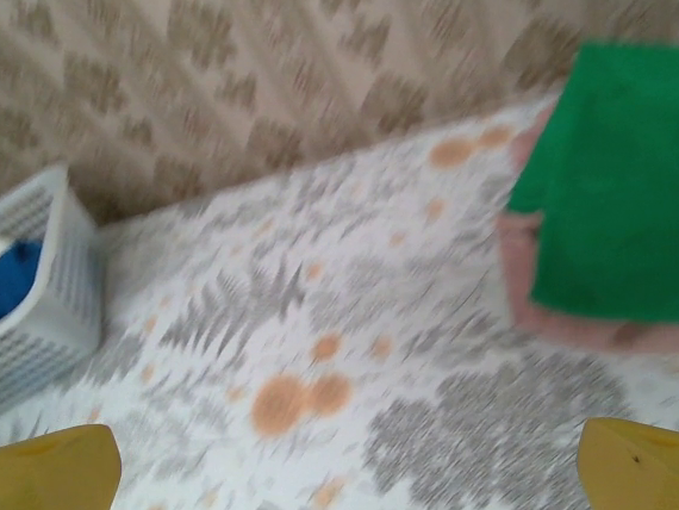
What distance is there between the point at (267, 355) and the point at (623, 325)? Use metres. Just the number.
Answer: 0.251
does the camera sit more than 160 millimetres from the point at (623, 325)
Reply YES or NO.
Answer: YES
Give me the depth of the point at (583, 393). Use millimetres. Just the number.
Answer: 258
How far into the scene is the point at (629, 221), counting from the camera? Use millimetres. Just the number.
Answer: 255
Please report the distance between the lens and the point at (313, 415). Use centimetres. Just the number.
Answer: 32.3
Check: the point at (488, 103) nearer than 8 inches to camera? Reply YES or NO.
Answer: NO
